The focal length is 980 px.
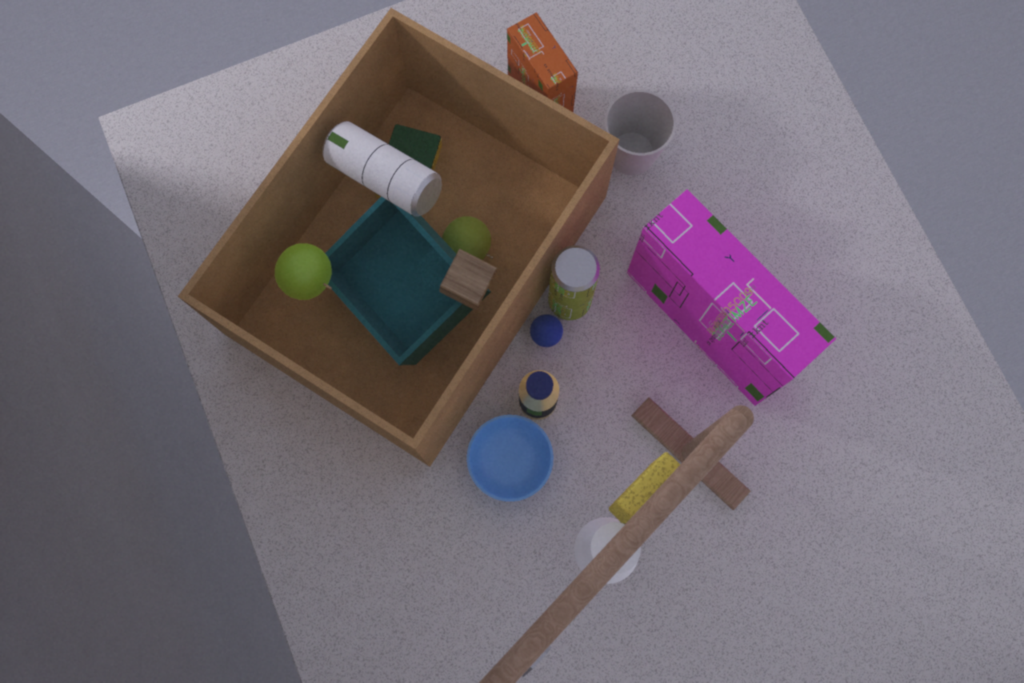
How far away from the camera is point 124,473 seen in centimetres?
110.7

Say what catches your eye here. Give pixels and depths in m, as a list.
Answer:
- ball [546,330]: 1.157 m
- bowl [510,457]: 1.158 m

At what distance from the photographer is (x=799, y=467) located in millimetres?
1158

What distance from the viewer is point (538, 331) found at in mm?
1159

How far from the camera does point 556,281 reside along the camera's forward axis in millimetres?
1076

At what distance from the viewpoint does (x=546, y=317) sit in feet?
3.818

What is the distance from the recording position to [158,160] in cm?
125.1

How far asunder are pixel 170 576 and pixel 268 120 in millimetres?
574

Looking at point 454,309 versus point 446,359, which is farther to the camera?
point 446,359

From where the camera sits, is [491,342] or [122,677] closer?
[122,677]

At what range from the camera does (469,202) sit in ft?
4.044

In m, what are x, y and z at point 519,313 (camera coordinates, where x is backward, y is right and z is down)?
(-1.124, 0.009, -0.032)

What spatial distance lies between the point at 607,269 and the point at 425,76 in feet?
1.069

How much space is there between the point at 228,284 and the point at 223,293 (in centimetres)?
1.2

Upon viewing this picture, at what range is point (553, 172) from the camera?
1241 mm

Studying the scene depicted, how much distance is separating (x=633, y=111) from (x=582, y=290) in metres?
0.274

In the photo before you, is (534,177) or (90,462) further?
(534,177)

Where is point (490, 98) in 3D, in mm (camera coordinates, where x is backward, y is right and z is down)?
(-1153, -26, -284)
